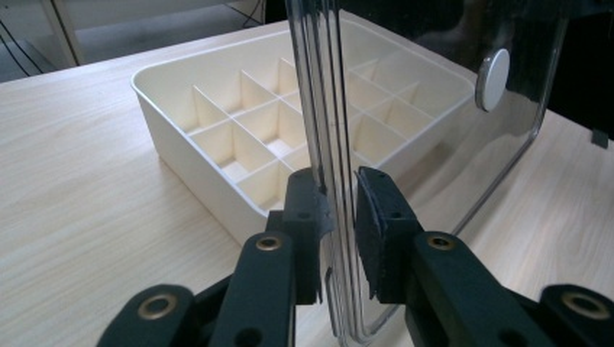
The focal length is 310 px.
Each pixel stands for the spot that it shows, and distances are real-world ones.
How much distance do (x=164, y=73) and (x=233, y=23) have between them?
1995 mm

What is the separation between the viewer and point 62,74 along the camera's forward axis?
359 millimetres

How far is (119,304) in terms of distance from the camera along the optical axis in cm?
20.4

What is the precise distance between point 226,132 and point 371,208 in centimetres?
22.0

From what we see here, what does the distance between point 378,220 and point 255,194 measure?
18.2 cm

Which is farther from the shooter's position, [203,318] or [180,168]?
[180,168]

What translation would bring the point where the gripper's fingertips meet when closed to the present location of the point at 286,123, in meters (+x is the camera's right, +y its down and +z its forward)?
(-0.030, -0.057, 0.205)

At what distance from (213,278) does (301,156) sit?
0.118 meters

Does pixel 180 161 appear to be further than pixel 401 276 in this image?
Yes

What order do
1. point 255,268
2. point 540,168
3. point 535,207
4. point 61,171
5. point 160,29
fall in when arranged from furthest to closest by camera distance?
point 160,29
point 540,168
point 535,207
point 61,171
point 255,268

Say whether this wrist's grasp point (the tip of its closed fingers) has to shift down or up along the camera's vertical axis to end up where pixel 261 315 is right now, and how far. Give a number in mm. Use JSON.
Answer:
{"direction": "down", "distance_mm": 17}

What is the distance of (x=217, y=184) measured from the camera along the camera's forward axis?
0.210 metres

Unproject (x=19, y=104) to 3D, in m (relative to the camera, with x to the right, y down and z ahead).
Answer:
(-0.290, -0.069, 0.315)

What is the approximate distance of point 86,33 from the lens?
1.640 metres

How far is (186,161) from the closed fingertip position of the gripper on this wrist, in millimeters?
165

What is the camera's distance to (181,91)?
29.4cm

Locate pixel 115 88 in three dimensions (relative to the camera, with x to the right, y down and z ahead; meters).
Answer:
(-0.217, -0.096, 0.355)

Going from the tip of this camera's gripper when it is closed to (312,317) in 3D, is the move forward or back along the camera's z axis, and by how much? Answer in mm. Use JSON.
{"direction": "forward", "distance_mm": 106}

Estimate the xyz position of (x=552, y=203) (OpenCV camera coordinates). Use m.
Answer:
(0.273, 0.034, 0.344)

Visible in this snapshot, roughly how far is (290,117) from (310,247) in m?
0.243

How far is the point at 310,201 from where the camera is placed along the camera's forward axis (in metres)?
0.086

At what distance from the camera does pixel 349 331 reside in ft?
0.335

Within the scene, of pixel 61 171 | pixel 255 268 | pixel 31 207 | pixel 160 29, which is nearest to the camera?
pixel 255 268

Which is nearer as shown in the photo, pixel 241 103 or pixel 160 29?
pixel 241 103

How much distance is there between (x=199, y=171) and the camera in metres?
0.228

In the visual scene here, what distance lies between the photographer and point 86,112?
322 millimetres

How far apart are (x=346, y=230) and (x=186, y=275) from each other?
0.173 m
